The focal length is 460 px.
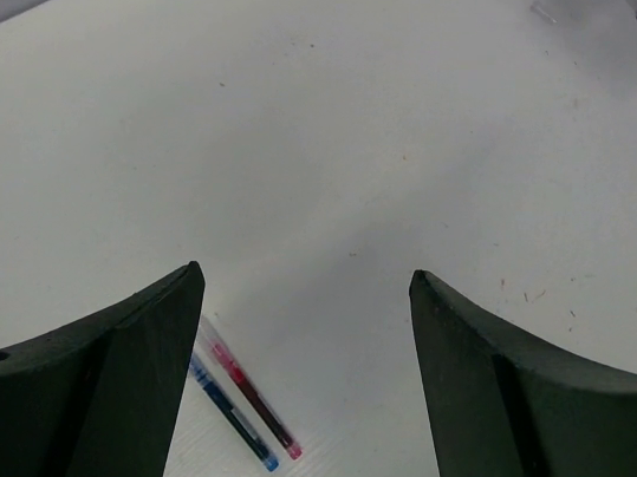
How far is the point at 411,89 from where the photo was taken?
454mm

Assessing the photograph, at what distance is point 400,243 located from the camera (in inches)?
16.75

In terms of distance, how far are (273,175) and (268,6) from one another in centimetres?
17.1

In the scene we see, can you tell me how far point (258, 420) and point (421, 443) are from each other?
141 mm

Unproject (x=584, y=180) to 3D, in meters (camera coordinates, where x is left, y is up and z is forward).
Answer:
(-0.278, 0.061, 0.474)

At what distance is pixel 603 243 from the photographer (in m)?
0.47

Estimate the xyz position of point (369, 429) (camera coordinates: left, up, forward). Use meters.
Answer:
(-0.043, -0.160, 0.393)

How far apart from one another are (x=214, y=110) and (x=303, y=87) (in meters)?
0.09

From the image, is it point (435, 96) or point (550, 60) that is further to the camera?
point (550, 60)

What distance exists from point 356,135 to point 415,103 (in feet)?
0.24

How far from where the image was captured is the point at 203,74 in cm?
41.8

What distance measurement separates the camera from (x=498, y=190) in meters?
0.45

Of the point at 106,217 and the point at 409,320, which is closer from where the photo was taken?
the point at 106,217

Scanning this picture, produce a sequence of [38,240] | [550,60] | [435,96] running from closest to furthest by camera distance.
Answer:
[38,240] → [435,96] → [550,60]

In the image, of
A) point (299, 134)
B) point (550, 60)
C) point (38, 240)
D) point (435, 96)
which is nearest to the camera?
point (38, 240)

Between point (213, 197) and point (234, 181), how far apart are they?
0.02 meters

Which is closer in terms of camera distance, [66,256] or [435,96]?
[66,256]

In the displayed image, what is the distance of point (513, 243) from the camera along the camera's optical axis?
44.7cm

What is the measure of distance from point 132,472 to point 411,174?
380 millimetres

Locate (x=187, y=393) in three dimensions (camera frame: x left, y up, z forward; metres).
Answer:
(0.104, -0.123, 0.372)

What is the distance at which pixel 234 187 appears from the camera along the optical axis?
0.41m

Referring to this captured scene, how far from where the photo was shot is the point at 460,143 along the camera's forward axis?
1.489 feet

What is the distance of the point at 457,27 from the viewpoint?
0.48 meters
